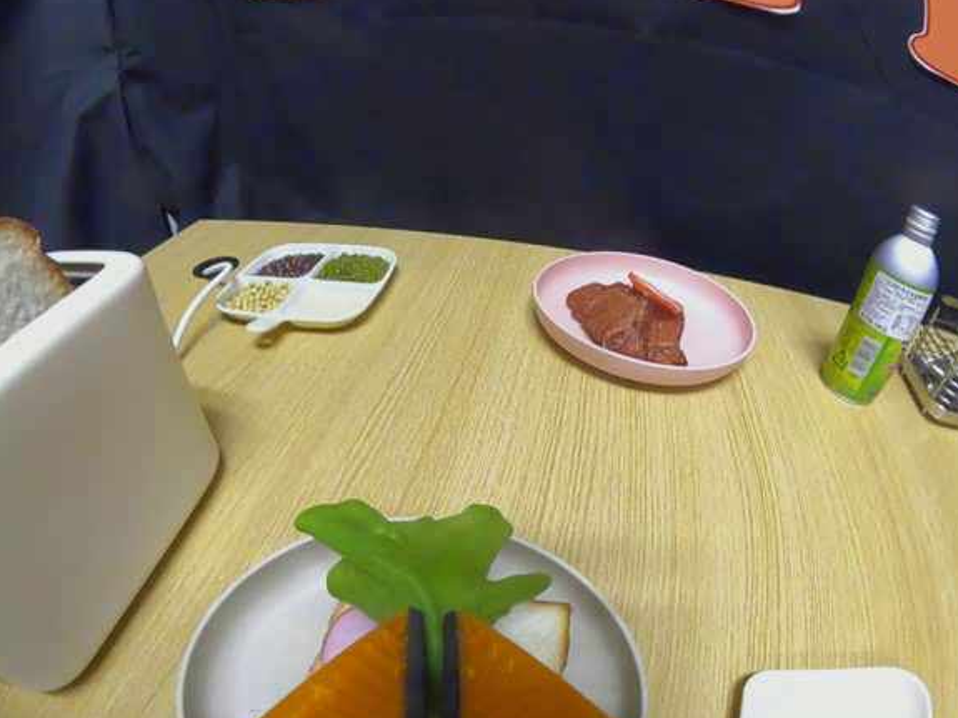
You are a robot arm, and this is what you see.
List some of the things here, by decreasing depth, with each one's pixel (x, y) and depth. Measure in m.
white divided plate: [312, 302]; 0.489 m
pink plate: [720, 334]; 0.459 m
brown meat: [620, 319]; 0.434 m
green bottle: [882, 304]; 0.326 m
bread slice: [540, 628]; 0.222 m

